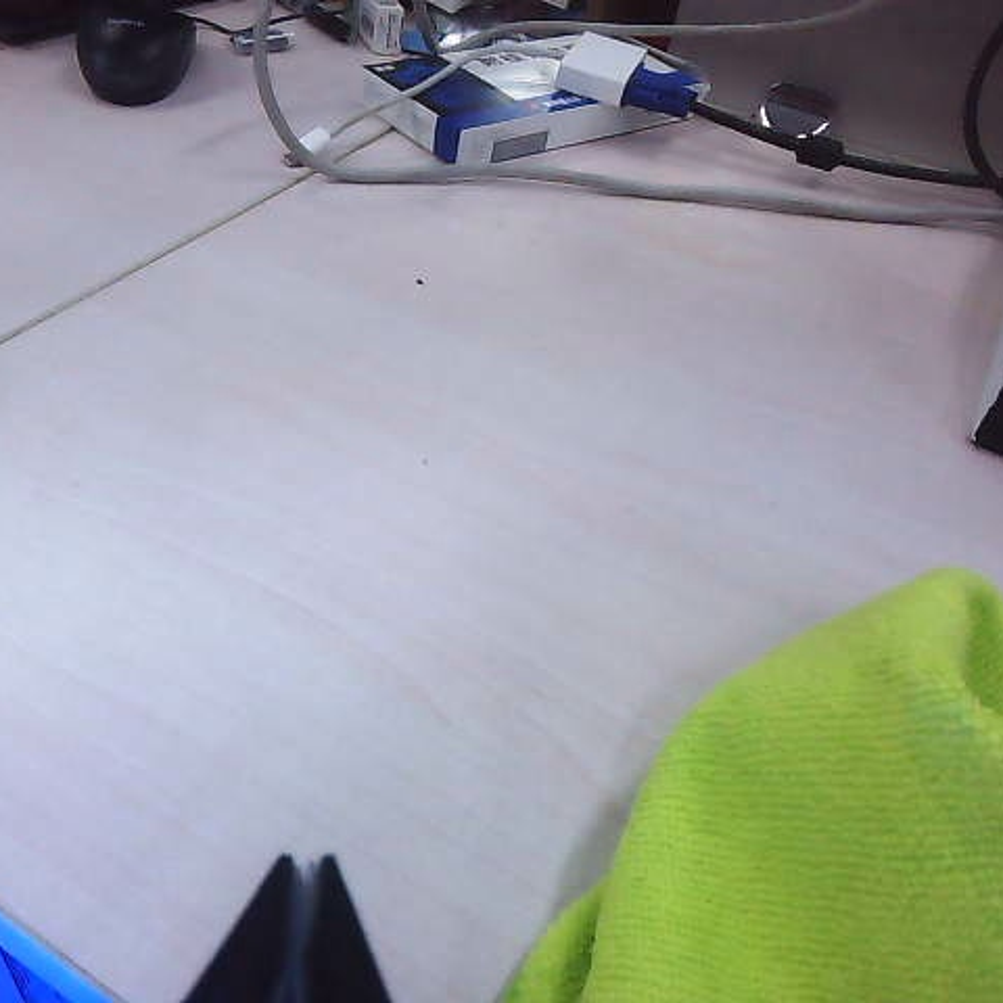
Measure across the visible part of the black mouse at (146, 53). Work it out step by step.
True size ≈ 6.2 cm
Edges: (78, 53), (193, 53)
Apparent size = 193 − 78 = 115 px
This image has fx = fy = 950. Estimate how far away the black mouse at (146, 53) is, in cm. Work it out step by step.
Distance from the camera = focal length × true size / apparent size = 950 × 6.2 / 115 = 51.2 cm
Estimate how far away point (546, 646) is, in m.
0.267
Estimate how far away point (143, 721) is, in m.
0.238
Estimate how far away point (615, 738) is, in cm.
24.6
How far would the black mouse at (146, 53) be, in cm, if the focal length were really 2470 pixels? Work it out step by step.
Distance from the camera = focal length × true size / apparent size = 2470 × 6.2 / 115 = 133.2 cm
